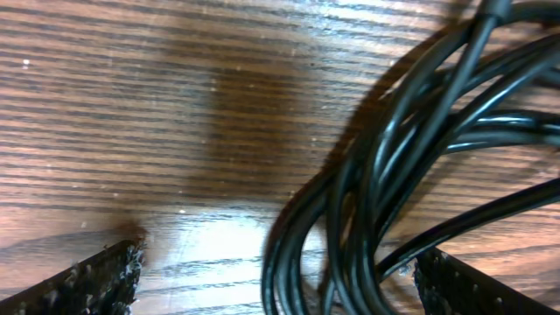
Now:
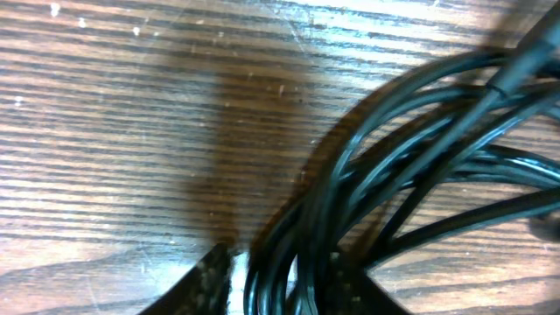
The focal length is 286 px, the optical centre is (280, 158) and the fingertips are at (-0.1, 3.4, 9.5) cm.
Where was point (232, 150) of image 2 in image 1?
[243, 116]
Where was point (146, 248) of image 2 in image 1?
[156, 217]
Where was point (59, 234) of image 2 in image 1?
[68, 203]
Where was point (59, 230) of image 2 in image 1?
[69, 199]
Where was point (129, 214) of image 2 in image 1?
[138, 183]
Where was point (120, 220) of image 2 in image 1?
[129, 188]
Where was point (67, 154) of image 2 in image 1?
[77, 120]
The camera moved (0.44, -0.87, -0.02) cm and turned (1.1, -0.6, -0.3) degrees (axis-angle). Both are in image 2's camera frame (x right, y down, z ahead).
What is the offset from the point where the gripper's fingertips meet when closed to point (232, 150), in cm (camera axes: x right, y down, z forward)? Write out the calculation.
Same point in image 1: (243, 116)
Lens distortion: small
Without the rotation = (243, 116) rotated by (-1.1, 0.6, 0.3) degrees = (246, 121)
Parallax in y = 121 − 150 = -29 px
Pixels from centre = 121 − 158 = -37 px
Depth = (focal length × move down − pixels from centre × move ahead) / parallax = (286 × (-0.87) − (-37) × (-0.02)) / (-29) = (-248.82 − 0.74) / (-29) = -249.56 / (-29) = 8.6 cm
Right of the camera = (x − centre x) × depth / focal length = (232 − 280) × 8.6 / 286 = -1.4 cm
Down from the camera = (y − centre y) × depth / focal length = (150 − 158) × 8.6 / 286 = -0.2 cm
From the fingertips = (right, down, depth) − fingertips = (-1.4, -0.2, 8.6) − (-0.1, 3.4, 9.5) = (-1.3, -3.6, -0.9) cm
Between the fingers? no
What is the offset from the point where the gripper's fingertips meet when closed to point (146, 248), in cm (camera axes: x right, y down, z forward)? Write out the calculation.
Same point in image 1: (156, 217)
Lens distortion: small
Without the rotation = (156, 217) rotated by (-1.1, 0.6, 0.3) degrees = (159, 222)
Parallax in y = 222 − 248 = -26 px
Pixels from centre = 222 − 158 = 64 px
Depth = (focal length × move down − pixels from centre × move ahead) / parallax = (286 × (-0.87) − 64 × (-0.02)) / (-26) = (-248.82 − (-1.28)) / (-26) = -247.54 / (-26) = 9.5 cm
Right of the camera = (x − centre x) × depth / focal length = (146 − 280) × 9.5 / 286 = -4.5 cm
Down from the camera = (y − centre y) × depth / focal length = (248 − 158) × 9.5 / 286 = 3.0 cm
From the fingertips = (right, down, depth) − fingertips = (-4.5, 3.0, 9.5) − (-0.1, 3.4, 9.5) = (-4.4, -0.4, 0.0) cm
Between the fingers? maybe
